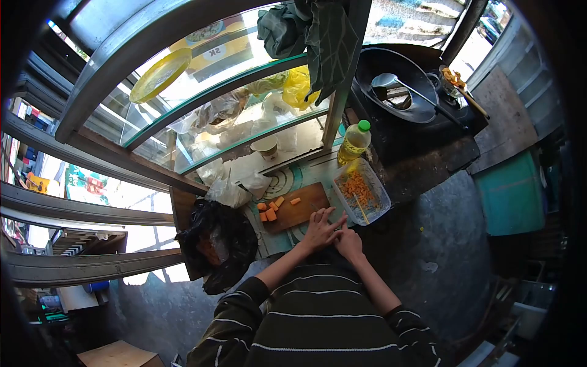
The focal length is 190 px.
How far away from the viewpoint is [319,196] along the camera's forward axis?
2.071 ft

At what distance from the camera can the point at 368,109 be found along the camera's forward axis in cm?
58.2

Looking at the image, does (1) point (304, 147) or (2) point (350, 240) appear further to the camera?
(1) point (304, 147)

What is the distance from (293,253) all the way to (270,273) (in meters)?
0.09

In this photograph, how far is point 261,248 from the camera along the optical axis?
2.043 ft

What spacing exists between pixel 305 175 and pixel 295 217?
0.15 metres

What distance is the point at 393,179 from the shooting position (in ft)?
2.01

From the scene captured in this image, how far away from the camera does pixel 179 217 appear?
0.51 m

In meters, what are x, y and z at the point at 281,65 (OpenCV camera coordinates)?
(-0.008, -0.211, 0.271)

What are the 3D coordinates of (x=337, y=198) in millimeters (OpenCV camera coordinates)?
(175, 34, 631)

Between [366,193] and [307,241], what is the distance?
11.35 inches

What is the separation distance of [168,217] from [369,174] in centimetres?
67.5

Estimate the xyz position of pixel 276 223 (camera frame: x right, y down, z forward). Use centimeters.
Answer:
(-3.2, 11.5, 61.7)

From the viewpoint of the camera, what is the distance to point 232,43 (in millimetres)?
390

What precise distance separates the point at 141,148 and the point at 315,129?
25.50 inches

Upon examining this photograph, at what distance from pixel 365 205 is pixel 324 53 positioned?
53.0 cm

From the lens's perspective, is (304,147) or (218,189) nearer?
(218,189)

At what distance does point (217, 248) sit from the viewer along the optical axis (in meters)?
0.50

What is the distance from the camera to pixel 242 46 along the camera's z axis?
0.41 metres

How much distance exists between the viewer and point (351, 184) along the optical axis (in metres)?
0.62
